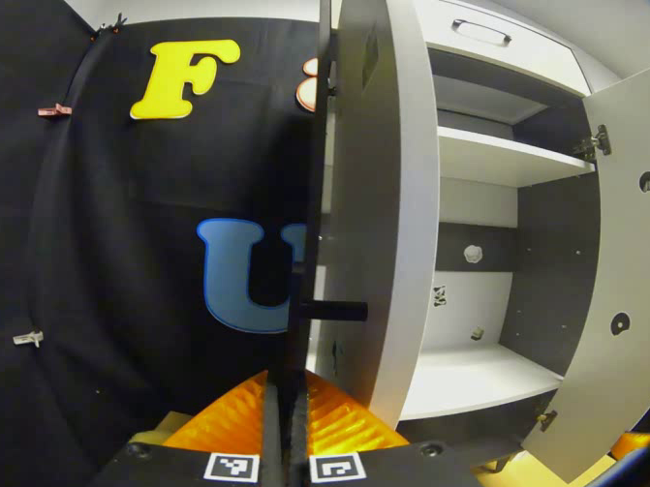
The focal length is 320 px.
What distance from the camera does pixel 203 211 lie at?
27.38 inches

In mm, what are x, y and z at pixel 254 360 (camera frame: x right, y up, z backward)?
(-176, -353, -748)

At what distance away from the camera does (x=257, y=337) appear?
2.438 ft

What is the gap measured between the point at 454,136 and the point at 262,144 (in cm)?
50.5

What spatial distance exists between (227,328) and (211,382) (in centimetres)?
20.1

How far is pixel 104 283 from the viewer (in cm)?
63.8

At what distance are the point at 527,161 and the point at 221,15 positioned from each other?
981 millimetres

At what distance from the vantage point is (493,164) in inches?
19.27

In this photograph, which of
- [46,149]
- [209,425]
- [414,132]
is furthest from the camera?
[46,149]

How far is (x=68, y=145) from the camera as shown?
1.845 ft

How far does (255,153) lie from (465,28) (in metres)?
0.57

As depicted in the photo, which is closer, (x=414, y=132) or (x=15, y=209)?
(x=414, y=132)

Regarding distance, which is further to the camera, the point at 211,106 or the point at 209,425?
the point at 211,106

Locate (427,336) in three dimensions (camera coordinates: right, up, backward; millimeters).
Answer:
(246, -247, -674)

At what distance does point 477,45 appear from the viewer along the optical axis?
35.2cm

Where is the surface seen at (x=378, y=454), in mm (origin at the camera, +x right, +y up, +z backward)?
(18, -67, -67)

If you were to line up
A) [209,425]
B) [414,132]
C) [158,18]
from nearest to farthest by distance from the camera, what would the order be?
[209,425]
[414,132]
[158,18]

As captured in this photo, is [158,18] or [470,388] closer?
[470,388]

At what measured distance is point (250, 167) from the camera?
0.71m

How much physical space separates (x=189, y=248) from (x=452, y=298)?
64.0 centimetres

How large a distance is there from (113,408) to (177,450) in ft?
3.22

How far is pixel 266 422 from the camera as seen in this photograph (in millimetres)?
89

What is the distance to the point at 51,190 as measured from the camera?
0.54 metres
